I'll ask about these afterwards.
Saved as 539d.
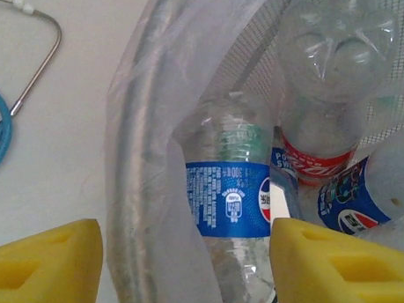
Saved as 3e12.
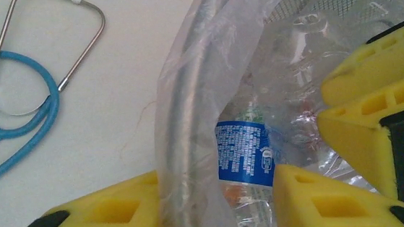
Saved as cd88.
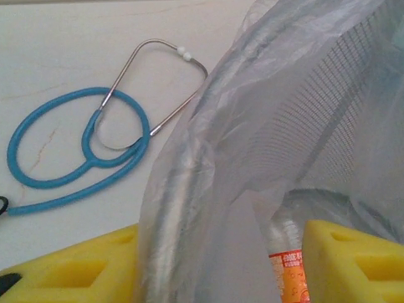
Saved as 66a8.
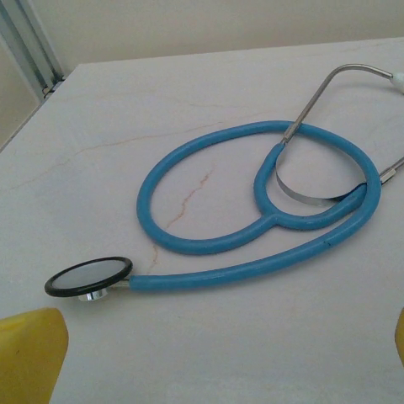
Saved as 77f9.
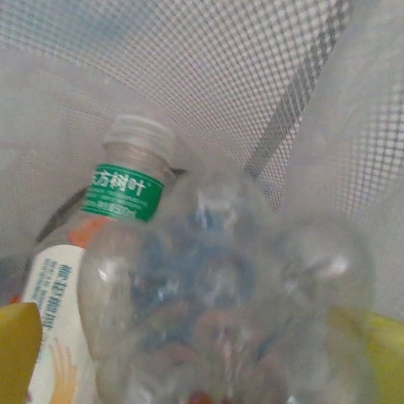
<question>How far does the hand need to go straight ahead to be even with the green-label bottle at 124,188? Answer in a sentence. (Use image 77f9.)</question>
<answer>Ignoring sideways offset, the green-label bottle at 124,188 is ahead of the fingertips along the tool axis by 91 mm.</answer>
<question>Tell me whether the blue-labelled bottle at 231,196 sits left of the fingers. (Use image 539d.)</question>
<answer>no</answer>
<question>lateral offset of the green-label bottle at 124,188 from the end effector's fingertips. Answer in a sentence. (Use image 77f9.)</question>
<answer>The lateral shift required before the jaws line up with the green-label bottle at 124,188 is 30 mm to the left.</answer>
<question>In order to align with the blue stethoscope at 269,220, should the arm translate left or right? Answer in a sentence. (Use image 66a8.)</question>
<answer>Horizontally, the blue stethoscope at 269,220 is offset from the gripper to the right.</answer>
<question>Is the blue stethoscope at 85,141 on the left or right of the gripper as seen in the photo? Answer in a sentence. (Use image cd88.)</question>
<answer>For alignment with the blue stethoscope at 85,141, the direction of travel is left.</answer>
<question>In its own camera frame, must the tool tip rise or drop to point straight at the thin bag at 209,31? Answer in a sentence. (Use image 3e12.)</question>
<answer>In my own camera frame, to point at the thin bag at 209,31 I have to go up.</answer>
